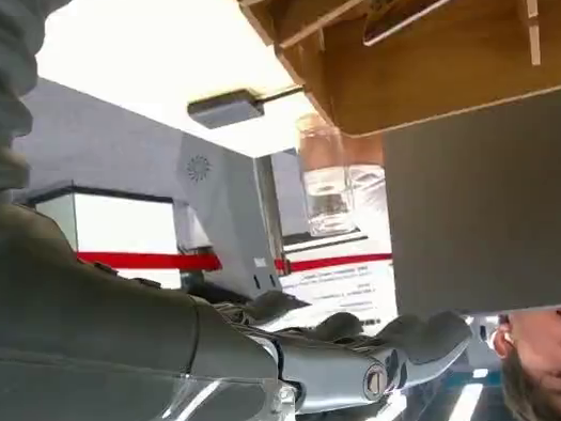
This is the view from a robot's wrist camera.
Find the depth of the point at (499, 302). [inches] About 10.7 inches.
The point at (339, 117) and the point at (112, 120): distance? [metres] About 2.375 metres.
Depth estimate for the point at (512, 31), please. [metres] About 0.193 metres.
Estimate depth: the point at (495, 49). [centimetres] About 19.6 centimetres.
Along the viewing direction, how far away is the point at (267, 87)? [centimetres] About 49.7 centimetres.
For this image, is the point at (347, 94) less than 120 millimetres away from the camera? Nope.
